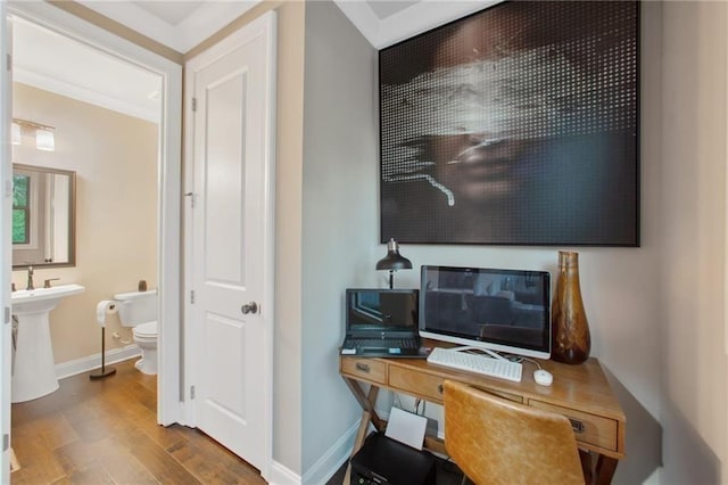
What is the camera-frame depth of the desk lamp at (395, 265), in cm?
153.8
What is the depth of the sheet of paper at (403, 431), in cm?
171.0
